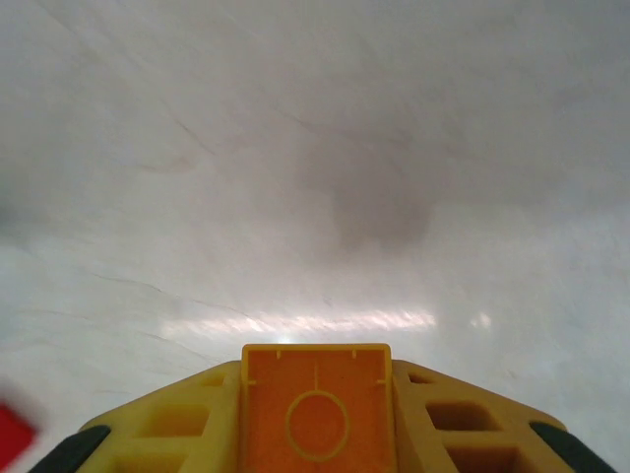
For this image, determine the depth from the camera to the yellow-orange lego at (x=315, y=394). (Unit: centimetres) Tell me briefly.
7.2 cm or so.
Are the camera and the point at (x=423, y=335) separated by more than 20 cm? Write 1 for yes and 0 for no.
0
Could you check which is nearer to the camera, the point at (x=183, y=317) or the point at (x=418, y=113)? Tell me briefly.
The point at (x=418, y=113) is closer.
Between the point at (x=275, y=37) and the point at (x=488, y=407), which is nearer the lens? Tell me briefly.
Should be the point at (x=488, y=407).
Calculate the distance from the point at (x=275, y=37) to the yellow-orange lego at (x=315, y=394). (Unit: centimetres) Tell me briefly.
About 12.1 cm apart.
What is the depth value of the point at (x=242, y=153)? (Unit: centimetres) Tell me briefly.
Estimated at 14.9 cm.
